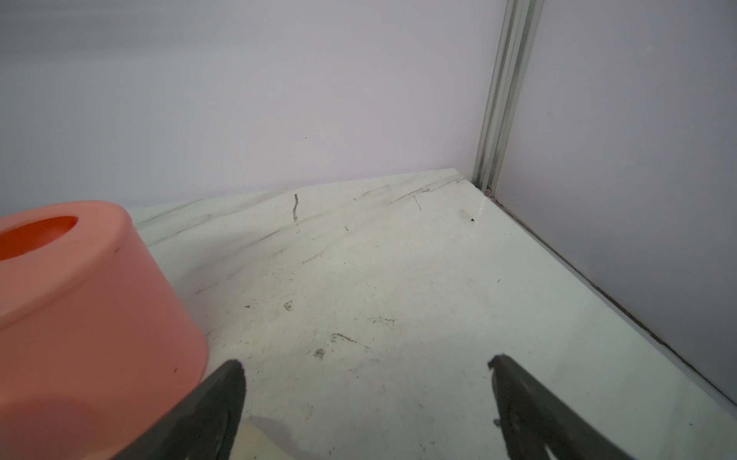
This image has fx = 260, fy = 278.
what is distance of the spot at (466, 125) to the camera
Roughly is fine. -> 42 centimetres
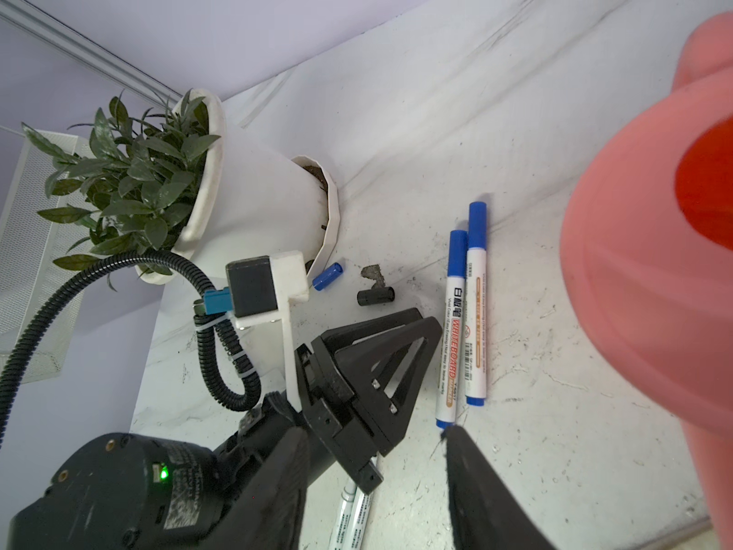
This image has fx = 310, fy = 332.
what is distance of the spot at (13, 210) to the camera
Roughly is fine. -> 48 centimetres
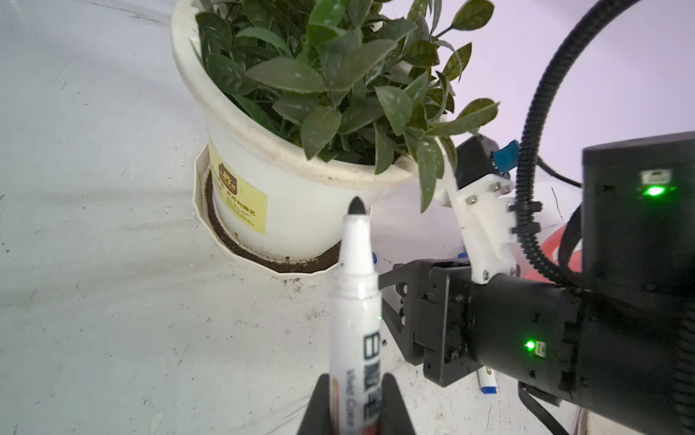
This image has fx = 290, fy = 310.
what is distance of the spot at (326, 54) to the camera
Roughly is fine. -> 12 centimetres
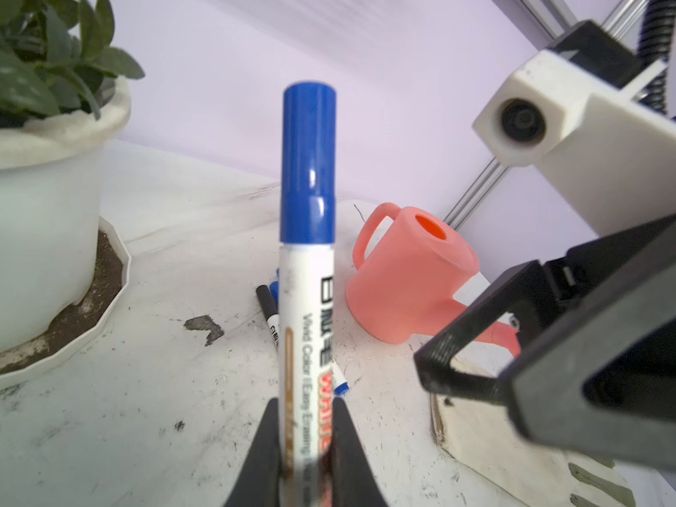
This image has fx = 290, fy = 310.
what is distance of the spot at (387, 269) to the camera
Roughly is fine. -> 31 centimetres
